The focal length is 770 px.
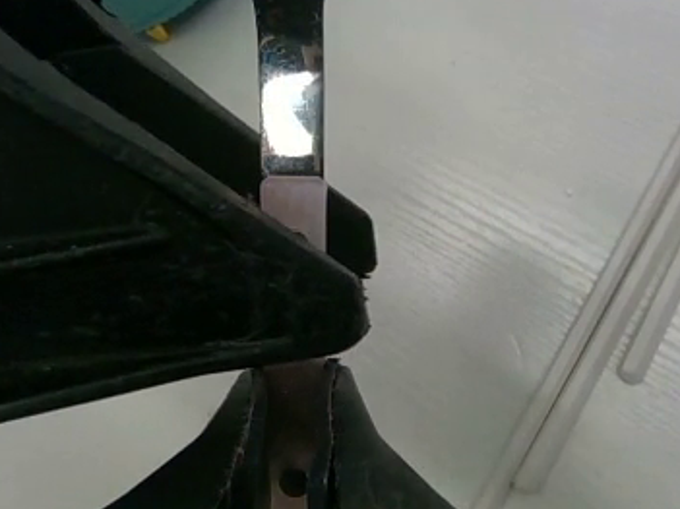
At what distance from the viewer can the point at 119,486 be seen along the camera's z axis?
33.5 cm

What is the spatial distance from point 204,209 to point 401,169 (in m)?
0.21

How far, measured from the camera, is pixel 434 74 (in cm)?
32.0

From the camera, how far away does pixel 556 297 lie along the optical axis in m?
0.27

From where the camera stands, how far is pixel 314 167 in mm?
135

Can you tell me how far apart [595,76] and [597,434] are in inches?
5.17

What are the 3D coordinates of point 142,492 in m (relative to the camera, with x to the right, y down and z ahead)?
(-0.023, 0.027, 0.087)

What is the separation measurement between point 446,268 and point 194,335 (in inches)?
7.35

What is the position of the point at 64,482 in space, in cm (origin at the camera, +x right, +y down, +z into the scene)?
(-12.8, 10.7, 34.9)

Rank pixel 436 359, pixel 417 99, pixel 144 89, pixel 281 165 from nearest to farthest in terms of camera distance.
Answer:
pixel 281 165
pixel 144 89
pixel 436 359
pixel 417 99

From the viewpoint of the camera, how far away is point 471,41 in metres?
0.32

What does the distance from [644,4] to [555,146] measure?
0.06m

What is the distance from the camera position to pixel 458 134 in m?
0.31

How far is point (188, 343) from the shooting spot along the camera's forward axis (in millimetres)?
119

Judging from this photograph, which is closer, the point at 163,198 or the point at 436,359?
the point at 163,198

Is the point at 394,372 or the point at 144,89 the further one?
the point at 394,372

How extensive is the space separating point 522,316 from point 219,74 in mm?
191

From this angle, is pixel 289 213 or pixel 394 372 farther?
pixel 394 372

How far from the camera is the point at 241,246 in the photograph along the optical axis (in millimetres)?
115

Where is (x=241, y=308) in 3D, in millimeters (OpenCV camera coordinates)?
(-15, 8, 118)

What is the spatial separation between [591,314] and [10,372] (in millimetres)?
202

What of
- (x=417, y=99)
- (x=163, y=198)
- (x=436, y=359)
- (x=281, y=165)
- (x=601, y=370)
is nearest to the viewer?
(x=163, y=198)

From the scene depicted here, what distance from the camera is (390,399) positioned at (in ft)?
0.95
